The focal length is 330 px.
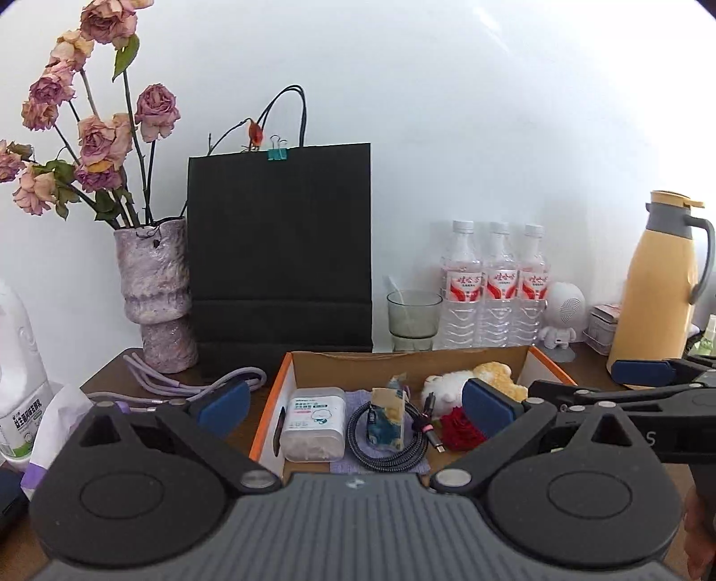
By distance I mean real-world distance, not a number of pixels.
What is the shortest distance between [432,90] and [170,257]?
18.87 inches

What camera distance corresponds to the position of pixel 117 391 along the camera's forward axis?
0.41 m

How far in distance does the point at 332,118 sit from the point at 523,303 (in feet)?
1.39

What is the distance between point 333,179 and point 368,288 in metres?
0.14

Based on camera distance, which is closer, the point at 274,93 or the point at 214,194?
the point at 214,194

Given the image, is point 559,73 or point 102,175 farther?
point 559,73

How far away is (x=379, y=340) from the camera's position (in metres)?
0.56

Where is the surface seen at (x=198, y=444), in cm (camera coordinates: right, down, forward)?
(-3.8, 3.5, 6.8)

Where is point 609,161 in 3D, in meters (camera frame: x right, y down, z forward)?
(0.493, -0.269, 0.473)

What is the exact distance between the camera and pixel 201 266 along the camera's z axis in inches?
16.65

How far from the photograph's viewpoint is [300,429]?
31.0 centimetres

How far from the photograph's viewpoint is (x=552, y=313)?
0.50 metres

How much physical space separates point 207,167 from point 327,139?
18.8 centimetres

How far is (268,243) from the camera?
1.367 ft

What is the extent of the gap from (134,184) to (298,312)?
386 mm

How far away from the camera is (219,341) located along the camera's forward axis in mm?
451

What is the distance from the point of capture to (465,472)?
0.199 ft

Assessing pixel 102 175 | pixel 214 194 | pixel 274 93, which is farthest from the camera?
pixel 274 93

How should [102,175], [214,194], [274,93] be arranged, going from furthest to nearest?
[274,93] > [214,194] > [102,175]

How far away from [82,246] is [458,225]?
71.7 centimetres

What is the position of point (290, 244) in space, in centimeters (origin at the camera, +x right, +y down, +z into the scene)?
(-8.5, -6.9, 41.6)

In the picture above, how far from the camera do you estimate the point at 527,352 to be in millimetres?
419

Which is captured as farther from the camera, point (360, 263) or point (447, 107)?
point (447, 107)
